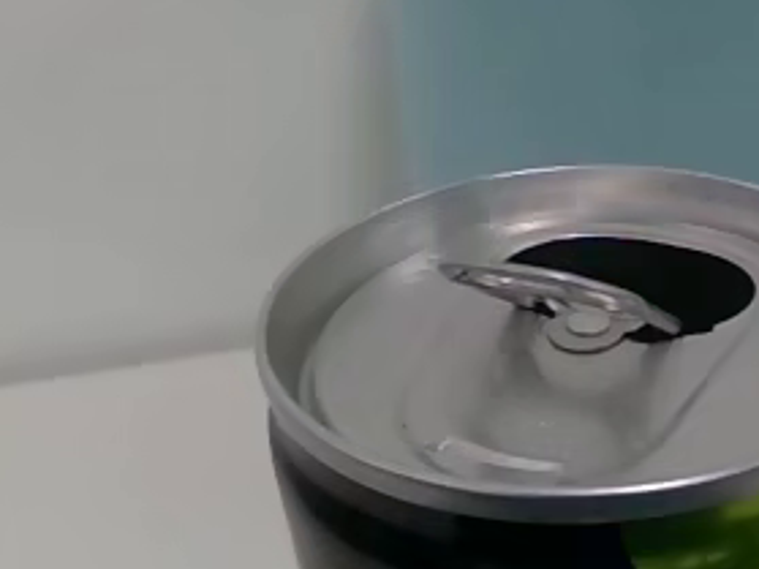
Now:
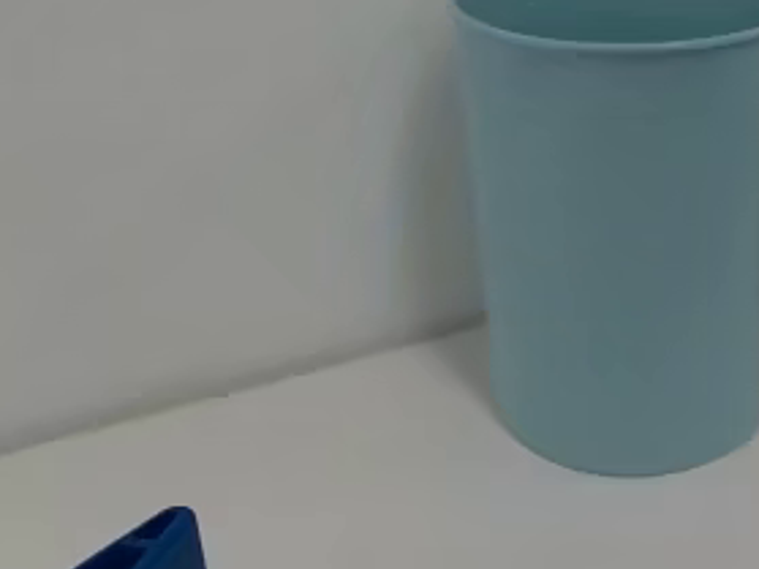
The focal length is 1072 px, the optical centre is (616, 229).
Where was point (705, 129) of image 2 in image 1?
out of view
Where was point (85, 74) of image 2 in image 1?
out of view
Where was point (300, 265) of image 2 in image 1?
[208, 205]
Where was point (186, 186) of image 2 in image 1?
[37, 75]
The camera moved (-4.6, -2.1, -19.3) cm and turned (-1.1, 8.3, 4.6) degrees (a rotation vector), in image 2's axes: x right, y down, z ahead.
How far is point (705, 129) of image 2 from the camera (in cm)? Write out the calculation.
In image 1: out of view, so can't triangulate
Depth ≈ 44.1 cm
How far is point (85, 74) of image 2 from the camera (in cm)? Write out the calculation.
In image 1: out of view, so can't triangulate
Depth ≈ 49.4 cm
